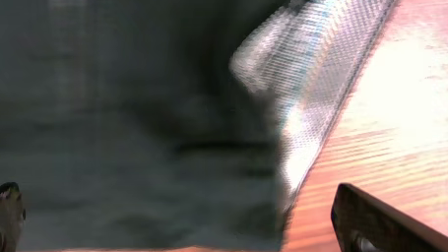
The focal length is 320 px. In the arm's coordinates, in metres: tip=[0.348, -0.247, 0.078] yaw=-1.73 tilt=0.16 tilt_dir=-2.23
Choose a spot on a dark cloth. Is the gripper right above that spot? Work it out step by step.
Dark cloth: at (60, 20)
Spot straight below the gripper: (156, 66)
Error right in the image: about -0.044 m
Error up in the image: about 0.028 m
Image right, in the arm's axes = (cos(yaw), sin(yaw)) = (cos(-1.73), sin(-1.73)) = (-0.159, -0.987)
Image up, in the arm's axes = (-sin(yaw), cos(yaw)) = (0.987, -0.159)
Move = error right * image right + error up * image up = -0.044 * (-0.159, -0.987) + 0.028 * (0.987, -0.159) = (0.035, 0.039) m
Goal = tip + move = (0.348, -0.247) + (0.035, 0.039) = (0.383, -0.208) m
Length of the move = sqrt(0.035^2 + 0.039^2) = 0.052 m
Lined up (within 0.02 m)? 0.052 >= 0.02, so no
